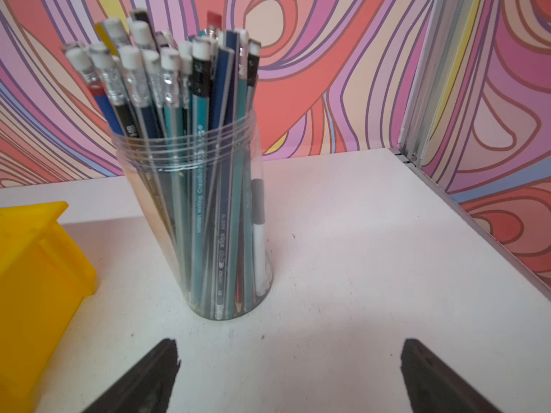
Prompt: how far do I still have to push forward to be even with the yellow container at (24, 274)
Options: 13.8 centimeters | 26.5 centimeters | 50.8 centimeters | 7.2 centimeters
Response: 7.2 centimeters

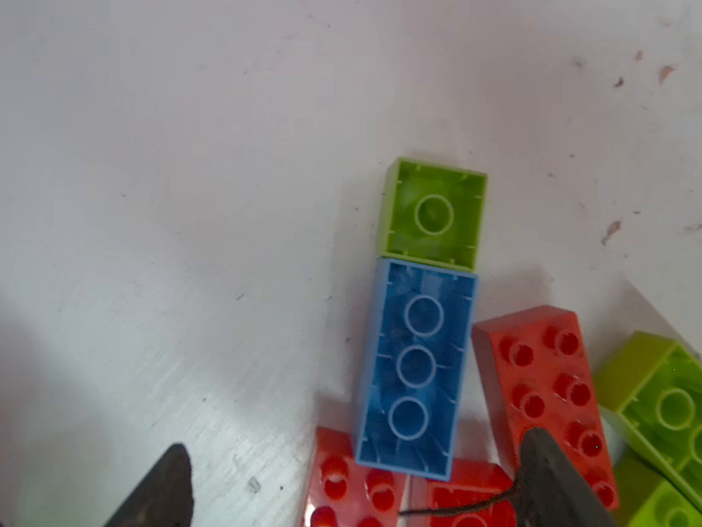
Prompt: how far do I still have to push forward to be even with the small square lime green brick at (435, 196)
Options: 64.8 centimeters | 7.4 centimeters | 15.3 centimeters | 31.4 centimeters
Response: 7.4 centimeters

